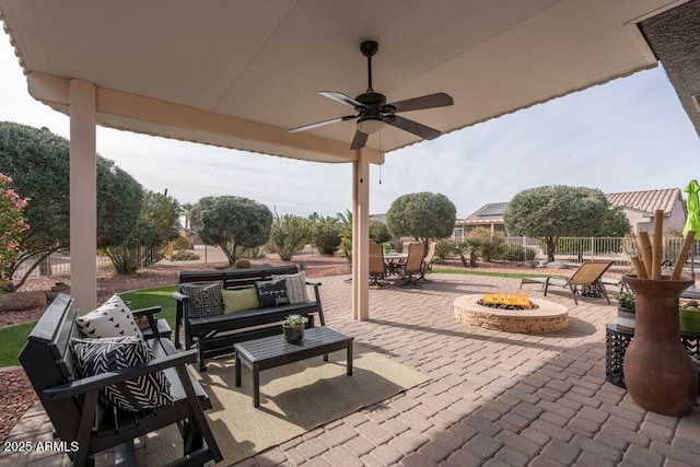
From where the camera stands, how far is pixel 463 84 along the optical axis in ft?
11.9

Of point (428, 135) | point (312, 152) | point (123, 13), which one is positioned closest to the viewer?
point (123, 13)

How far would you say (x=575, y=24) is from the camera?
2.54 meters

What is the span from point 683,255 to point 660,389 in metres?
1.14

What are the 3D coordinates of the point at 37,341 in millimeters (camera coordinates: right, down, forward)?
(-1580, 548, 1557)

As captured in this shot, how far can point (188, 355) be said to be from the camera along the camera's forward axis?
6.53ft

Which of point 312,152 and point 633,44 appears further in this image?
point 312,152

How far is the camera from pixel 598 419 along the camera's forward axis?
2539mm

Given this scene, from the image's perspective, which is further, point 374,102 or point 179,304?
point 179,304

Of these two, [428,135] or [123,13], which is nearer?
[123,13]

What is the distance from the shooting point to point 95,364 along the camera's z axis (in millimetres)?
1789

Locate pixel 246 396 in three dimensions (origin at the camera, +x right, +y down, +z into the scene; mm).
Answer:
(-998, 1574, 2971)

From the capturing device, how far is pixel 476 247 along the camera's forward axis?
48.7 ft

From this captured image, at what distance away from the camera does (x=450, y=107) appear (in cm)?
420

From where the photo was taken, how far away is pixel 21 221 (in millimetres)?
3635

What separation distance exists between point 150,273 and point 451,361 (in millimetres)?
11319

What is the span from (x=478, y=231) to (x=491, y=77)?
13.0m

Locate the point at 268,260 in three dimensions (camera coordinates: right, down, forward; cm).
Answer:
(-430, 144, 1623)

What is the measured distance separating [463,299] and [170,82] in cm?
576

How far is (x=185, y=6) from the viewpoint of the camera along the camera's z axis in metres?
2.32

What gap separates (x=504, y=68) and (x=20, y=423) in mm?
5444

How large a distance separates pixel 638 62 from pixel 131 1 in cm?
456

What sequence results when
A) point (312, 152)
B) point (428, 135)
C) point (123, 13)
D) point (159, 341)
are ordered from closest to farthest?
point (123, 13), point (159, 341), point (428, 135), point (312, 152)
